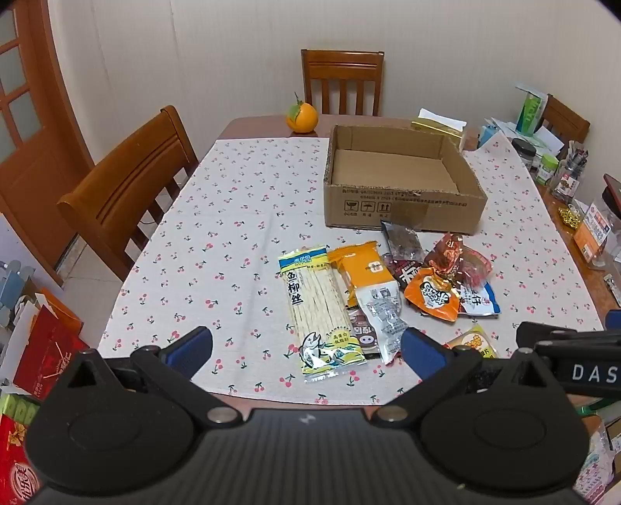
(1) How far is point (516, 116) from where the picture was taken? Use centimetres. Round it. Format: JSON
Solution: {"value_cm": 118}
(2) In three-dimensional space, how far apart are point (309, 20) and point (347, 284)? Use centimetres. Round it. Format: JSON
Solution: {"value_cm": 132}
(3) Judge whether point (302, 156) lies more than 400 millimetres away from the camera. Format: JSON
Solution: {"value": true}
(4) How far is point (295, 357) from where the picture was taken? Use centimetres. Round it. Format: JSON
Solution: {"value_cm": 31}
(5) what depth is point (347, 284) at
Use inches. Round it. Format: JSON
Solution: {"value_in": 14}
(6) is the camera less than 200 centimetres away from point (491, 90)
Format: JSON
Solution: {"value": true}
